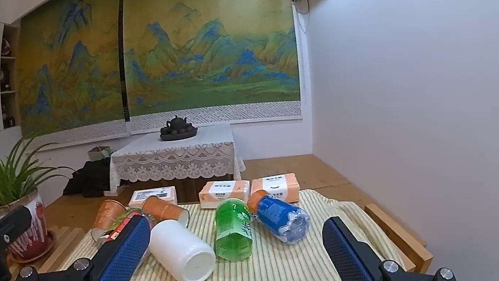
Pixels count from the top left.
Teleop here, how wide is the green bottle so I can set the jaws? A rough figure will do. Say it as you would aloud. fifty-five millimetres
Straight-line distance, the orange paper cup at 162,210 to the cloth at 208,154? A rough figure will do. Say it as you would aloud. seven hundred sixty-five millimetres
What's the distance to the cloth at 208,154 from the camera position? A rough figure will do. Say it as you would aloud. one thousand one hundred seventy-nine millimetres
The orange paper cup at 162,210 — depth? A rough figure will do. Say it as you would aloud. four hundred twenty-two millimetres
